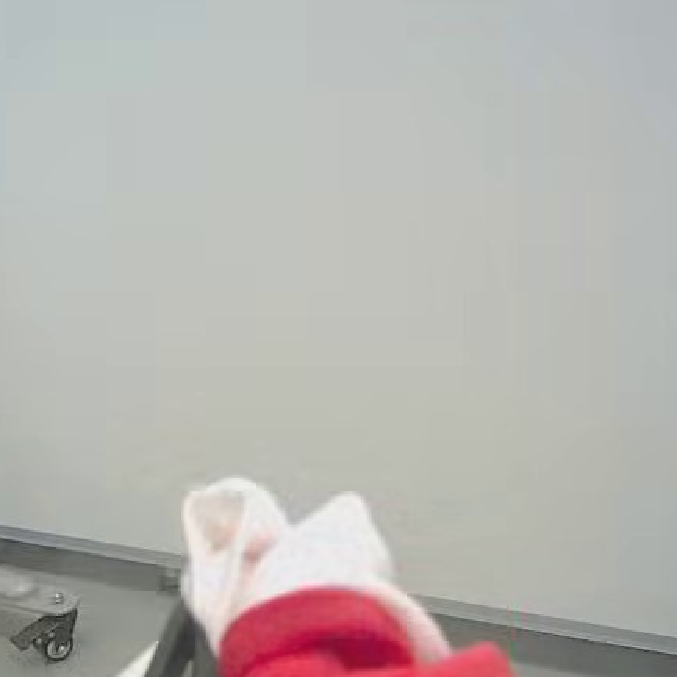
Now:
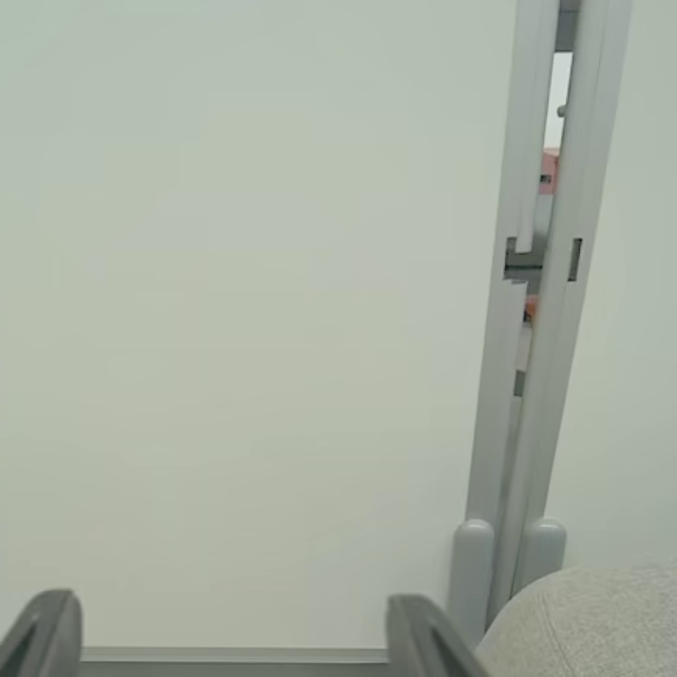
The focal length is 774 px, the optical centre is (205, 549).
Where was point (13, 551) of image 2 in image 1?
[307, 476]
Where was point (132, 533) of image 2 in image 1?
[439, 474]
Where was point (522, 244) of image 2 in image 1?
out of view
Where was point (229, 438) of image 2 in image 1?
[576, 381]
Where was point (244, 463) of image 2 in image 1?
[588, 411]
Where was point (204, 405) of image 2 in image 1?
[554, 341]
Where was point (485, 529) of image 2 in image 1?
out of view
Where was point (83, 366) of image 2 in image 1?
[423, 287]
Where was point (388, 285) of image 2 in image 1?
out of view
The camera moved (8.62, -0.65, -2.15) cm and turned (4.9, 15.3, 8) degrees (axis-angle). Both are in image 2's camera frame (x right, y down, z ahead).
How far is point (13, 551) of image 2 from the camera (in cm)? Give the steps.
In image 1: (307, 476)
Lens distortion: small
Without the rotation = (307, 476) rotated by (-4.9, -15.3, -8) degrees = (93, 544)
Disparity in x = 93 - 13 = 80 px
Pixels from centre = 93 - 205 = -112 px
Depth = (focal length * move right - pixels from centre * move ahead) / disparity = (774 * 8.62 - (-112) * (-2.15)) / 80 = (6671.88 - 240.8) / 80 = 6431.08 / 80 = 80.4 cm
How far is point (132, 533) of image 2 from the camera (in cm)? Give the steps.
In image 1: (439, 474)
Lens distortion: small
Without the rotation = (439, 474) rotated by (-4.9, -15.3, -8) degrees = (218, 526)
Disparity in x = 218 - 132 = 86 px
Pixels from centre = 218 - 205 = 13 px
Depth = (focal length * move right - pixels from centre * move ahead) / disparity = (774 * 8.62 - 13 * (-2.15)) / 86 = (6671.88 - (-27.95)) / 86 = 6699.83 / 86 = 77.9 cm
